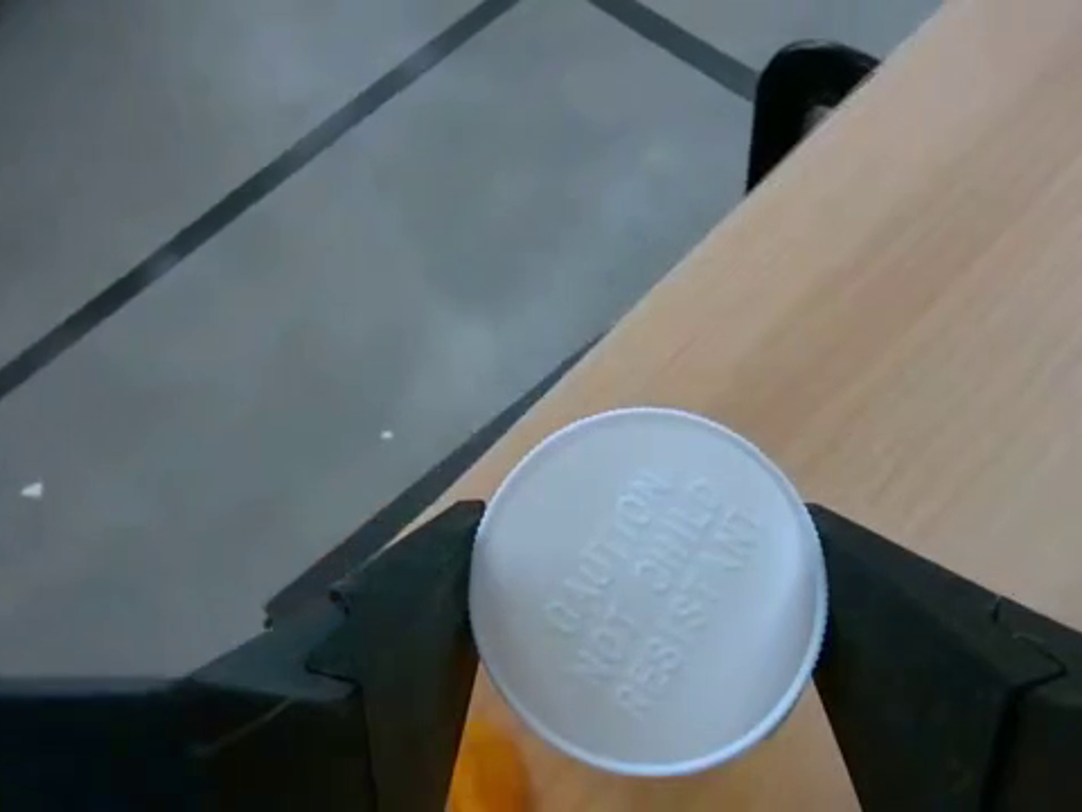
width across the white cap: 45 mm
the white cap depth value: 92 mm
